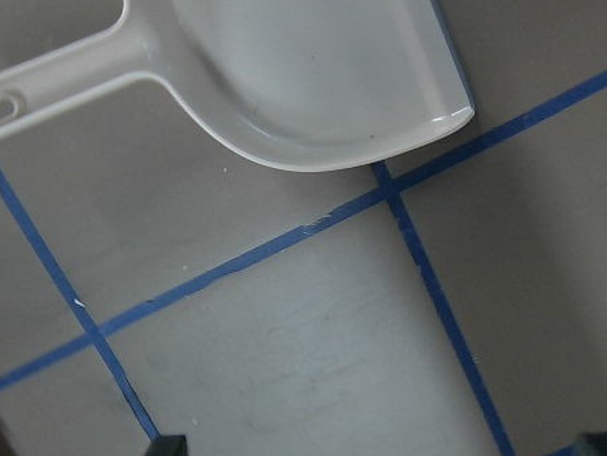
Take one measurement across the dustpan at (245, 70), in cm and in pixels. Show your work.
Real span ≈ 29.0 cm
Edge pixels: (6, 70), (460, 70)
Span in pixels = 460 - 6 = 454 px
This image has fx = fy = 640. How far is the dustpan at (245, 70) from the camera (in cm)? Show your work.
Depth = focal length · real span / span in pixels = 640 · 29.0 / 454 = 40.9 cm
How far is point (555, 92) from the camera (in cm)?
41.4
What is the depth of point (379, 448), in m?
0.488
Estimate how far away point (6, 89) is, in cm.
38.5
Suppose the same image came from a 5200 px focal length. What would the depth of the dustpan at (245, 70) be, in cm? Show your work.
Depth = focal length · real span / span in pixels = 5200 · 29.0 / 454 = 332.2 cm
